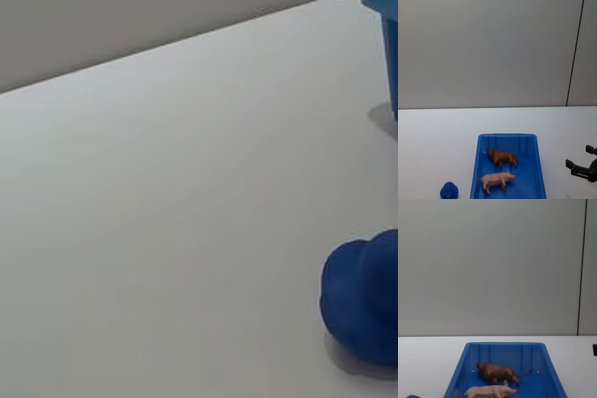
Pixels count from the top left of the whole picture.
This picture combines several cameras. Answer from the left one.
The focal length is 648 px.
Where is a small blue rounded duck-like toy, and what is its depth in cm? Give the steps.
Pixel: (395, 300)
Opposite edges: (389, 230), (389, 367)
Span in the image = 367 - 230 = 137 px
Real span ≈ 4.5 cm
Depth = focal length · real span / span in the image = 648 · 4.5 / 137 = 21.3 cm
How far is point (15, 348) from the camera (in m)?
0.259
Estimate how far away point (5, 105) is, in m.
0.473
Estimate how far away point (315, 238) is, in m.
0.286
